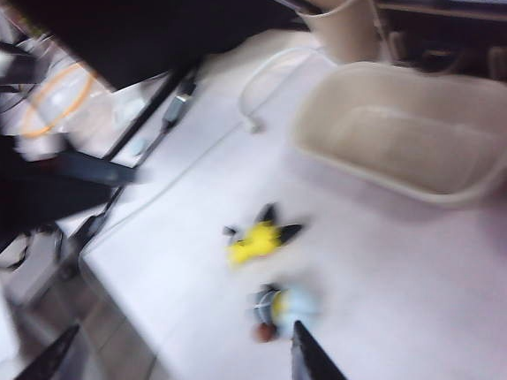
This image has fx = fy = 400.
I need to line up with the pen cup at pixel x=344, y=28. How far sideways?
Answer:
Right 0.118 m
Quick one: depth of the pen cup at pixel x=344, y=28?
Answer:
0.406 m
